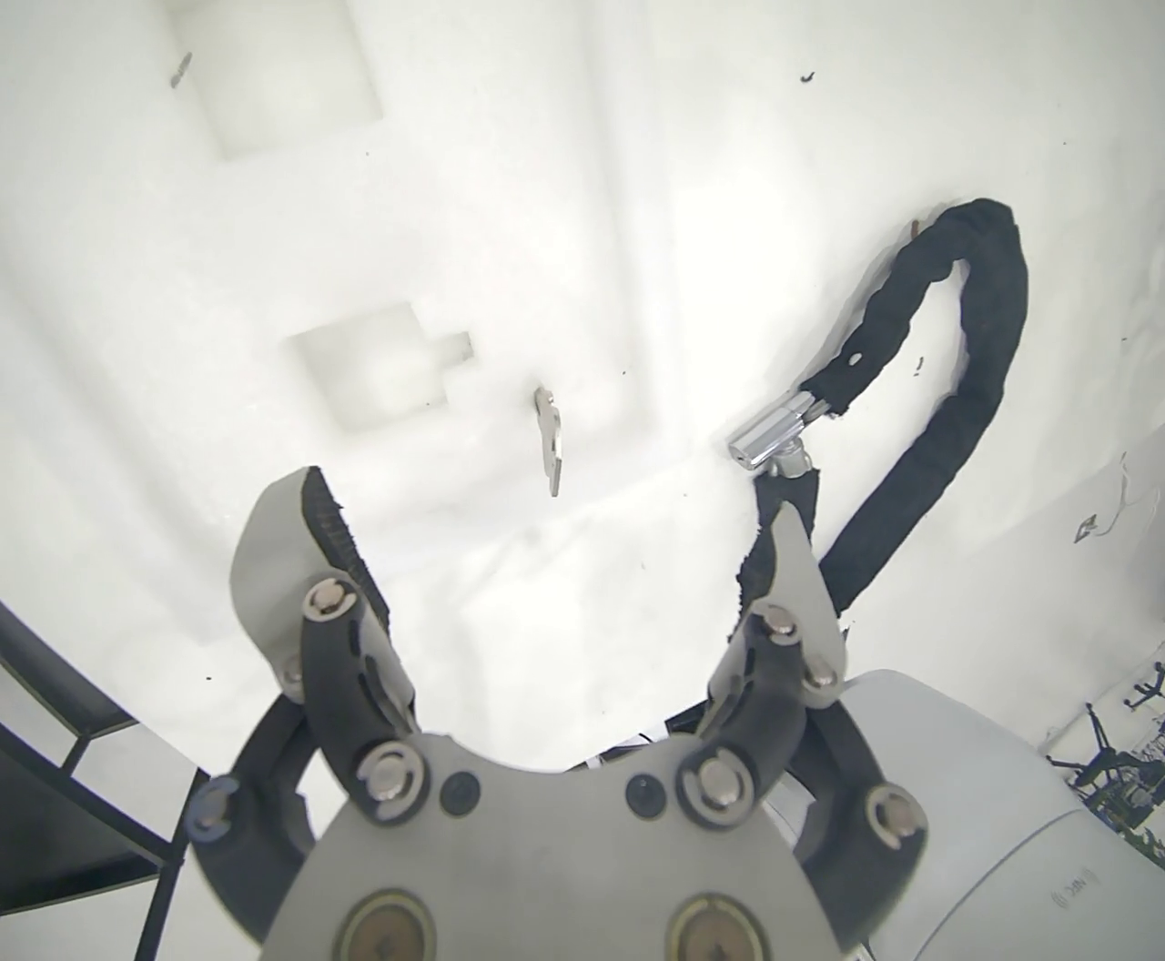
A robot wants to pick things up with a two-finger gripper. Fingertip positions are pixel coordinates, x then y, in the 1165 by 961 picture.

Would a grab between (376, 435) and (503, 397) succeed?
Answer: No

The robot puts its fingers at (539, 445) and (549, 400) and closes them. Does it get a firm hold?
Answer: No

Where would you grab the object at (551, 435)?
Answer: [[511, 432], [571, 431]]

